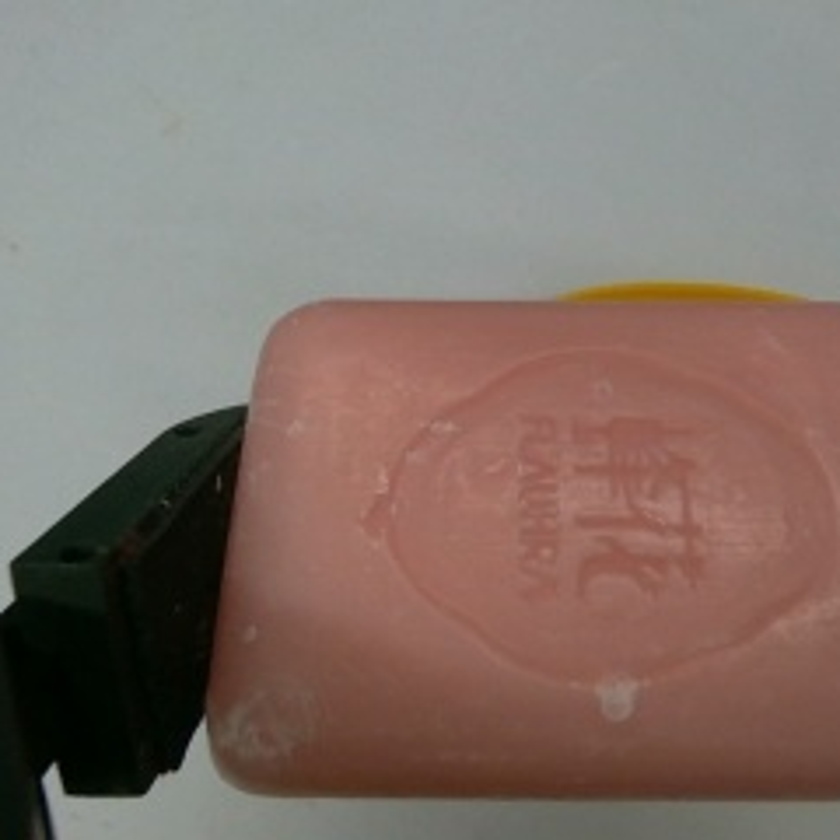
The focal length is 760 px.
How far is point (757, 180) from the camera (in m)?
0.236
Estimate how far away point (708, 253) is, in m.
0.229
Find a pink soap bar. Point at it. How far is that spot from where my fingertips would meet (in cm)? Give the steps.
Where the fingertips would meet: at (573, 463), depth ≈ 11.2 cm
Pink soap bar: at (603, 561), depth ≈ 7.3 cm
Forward = object depth - fingertip depth = 7.3 - 11.2 = -3.9 cm
Right of the fingertips ≈ 0.0 cm
Down from the fingertips ≈ 0.7 cm
Distance = sqrt(forward^2 + right^2 + down^2) = sqrt((-3.9)^2 + 0.0^2 + 0.7^2) = 4.0 cm
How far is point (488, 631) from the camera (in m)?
0.070
